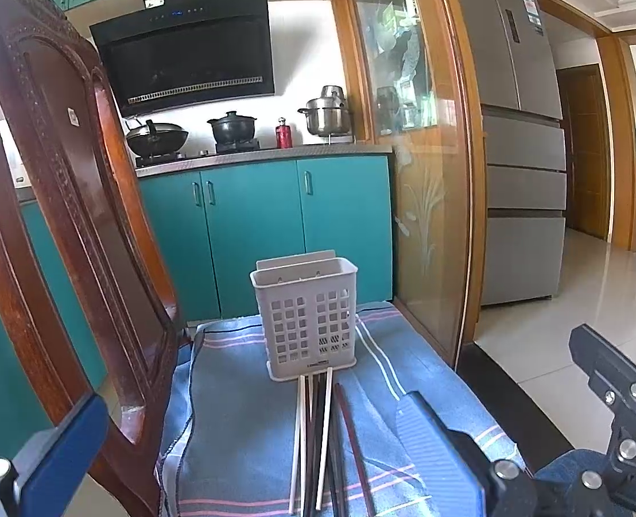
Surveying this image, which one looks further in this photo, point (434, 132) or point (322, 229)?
point (322, 229)

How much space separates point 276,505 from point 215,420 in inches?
6.07

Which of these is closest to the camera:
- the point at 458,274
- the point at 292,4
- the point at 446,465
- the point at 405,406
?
the point at 446,465

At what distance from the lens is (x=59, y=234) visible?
0.258 meters

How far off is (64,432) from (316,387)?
1.384ft

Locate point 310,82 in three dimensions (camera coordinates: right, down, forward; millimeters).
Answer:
(-2, -1045, 1915)

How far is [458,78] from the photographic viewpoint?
91.9cm

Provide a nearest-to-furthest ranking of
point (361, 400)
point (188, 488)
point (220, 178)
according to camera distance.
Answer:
point (188, 488) < point (361, 400) < point (220, 178)

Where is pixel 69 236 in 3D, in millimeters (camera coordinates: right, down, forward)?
(-224, -26, 263)

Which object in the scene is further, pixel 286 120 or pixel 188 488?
pixel 286 120

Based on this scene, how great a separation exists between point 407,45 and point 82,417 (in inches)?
59.51

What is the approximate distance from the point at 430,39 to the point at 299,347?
3.680ft

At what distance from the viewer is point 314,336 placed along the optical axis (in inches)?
19.49

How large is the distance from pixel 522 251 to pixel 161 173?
1.774 metres

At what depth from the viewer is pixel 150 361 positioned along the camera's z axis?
0.360 meters

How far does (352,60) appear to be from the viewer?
71.44 inches

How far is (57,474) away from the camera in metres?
0.058

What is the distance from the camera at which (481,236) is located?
125.7 cm

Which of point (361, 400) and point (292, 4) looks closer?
point (361, 400)

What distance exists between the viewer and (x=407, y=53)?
1228 millimetres

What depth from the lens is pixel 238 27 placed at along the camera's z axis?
1490mm

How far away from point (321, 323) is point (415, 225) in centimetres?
106.6

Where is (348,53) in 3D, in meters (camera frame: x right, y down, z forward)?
(0.231, -1.201, 1.826)
